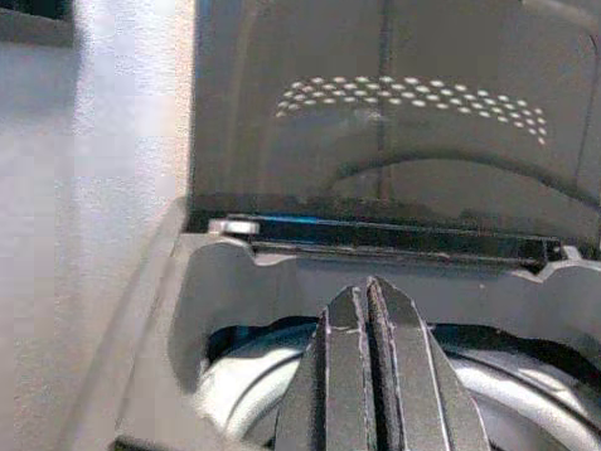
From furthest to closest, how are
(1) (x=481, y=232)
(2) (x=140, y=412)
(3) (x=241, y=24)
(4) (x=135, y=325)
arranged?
(1) (x=481, y=232), (3) (x=241, y=24), (4) (x=135, y=325), (2) (x=140, y=412)

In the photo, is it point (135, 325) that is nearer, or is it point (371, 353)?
point (371, 353)

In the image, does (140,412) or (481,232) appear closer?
(140,412)

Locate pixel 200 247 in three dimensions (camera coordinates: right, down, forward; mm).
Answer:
(-88, 20, 456)

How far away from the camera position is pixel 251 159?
0.500 m

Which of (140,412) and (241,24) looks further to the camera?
(241,24)

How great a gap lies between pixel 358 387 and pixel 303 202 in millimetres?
454

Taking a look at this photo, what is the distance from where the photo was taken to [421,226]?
537 millimetres

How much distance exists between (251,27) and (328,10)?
70 mm

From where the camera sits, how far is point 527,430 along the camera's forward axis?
564 millimetres

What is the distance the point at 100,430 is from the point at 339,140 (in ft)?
1.128

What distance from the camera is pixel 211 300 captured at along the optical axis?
46.2 centimetres

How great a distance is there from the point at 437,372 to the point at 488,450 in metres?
0.013

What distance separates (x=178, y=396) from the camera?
0.286m

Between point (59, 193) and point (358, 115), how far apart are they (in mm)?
334

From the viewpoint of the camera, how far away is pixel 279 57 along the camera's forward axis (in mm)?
470

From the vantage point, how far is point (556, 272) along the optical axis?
20.65 inches

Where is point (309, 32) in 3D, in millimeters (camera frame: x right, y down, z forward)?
(8, -173, 465)

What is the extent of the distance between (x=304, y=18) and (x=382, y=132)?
0.431 feet

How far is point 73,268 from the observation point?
24.27 inches

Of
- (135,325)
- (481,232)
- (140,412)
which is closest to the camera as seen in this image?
(140,412)

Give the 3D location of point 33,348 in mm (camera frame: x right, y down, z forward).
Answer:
(-278, 128, 531)

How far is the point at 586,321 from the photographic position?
523 mm
